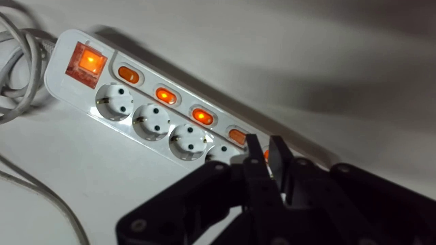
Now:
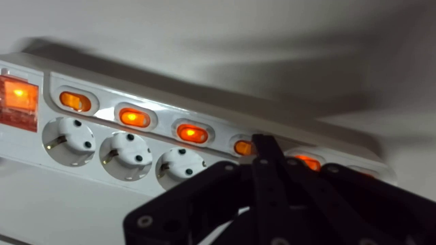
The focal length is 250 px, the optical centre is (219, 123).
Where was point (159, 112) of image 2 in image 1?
[183, 96]
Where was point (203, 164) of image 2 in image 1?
[204, 142]
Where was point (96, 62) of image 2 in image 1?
[145, 53]
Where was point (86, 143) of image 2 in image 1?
[121, 108]
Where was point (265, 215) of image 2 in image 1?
on the gripper
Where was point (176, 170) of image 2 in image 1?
[182, 144]
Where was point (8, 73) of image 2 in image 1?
[89, 44]
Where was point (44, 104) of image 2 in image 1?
[106, 71]
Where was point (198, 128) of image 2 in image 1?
[207, 113]
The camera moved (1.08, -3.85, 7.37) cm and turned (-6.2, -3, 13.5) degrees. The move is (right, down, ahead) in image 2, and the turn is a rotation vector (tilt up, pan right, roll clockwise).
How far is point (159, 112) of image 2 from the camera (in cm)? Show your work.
Same point in image 1: (183, 96)
Lens distortion: small
Without the rotation = (183, 96) rotated by (6.2, 3, -13.5) degrees = (187, 77)
Disparity in y = 77 - 112 = -35 px
Pixels from centre = 77 - 123 = -46 px
Depth = (focal length × move down - pixels from centre × move ahead) / disparity = (250 × (-3.85) - (-46) × 7.37) / (-35) = (-962.5 - (-339.02)) / (-35) = -623.48 / (-35) = 17.8 cm
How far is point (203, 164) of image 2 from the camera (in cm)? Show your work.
Same point in image 1: (204, 142)
Lens distortion: small
Without the rotation = (204, 142) rotated by (6.2, 3, -13.5) degrees = (219, 117)
Disparity in y = 117 - 164 = -47 px
Pixels from centre = 117 - 123 = -6 px
Depth = (focal length × move down - pixels from centre × move ahead) / disparity = (250 × (-3.85) - (-6) × 7.37) / (-47) = (-962.5 - (-44.22)) / (-47) = -918.28 / (-47) = 19.5 cm
